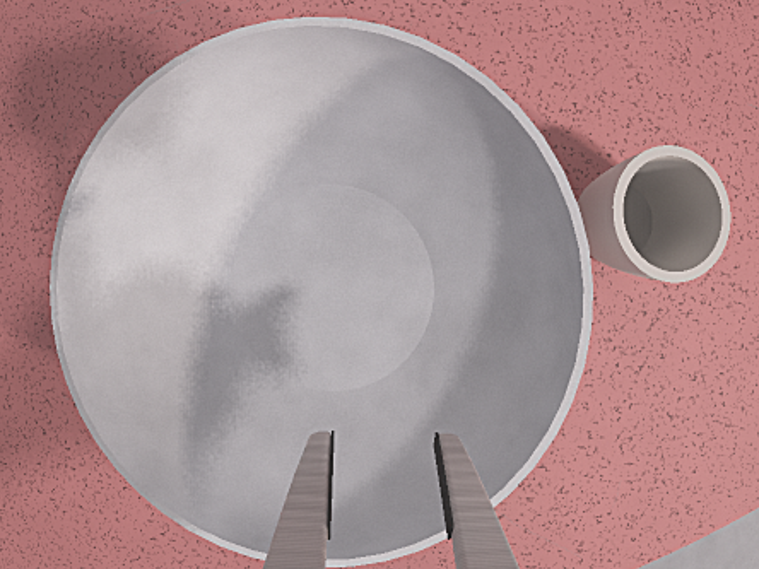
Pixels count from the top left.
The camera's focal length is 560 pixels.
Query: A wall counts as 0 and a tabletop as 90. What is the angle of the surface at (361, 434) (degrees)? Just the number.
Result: 50
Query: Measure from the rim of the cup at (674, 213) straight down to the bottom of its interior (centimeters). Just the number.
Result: 6
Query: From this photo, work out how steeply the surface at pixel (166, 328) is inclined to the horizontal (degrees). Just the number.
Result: 43
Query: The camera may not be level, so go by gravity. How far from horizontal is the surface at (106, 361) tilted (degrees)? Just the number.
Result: 70
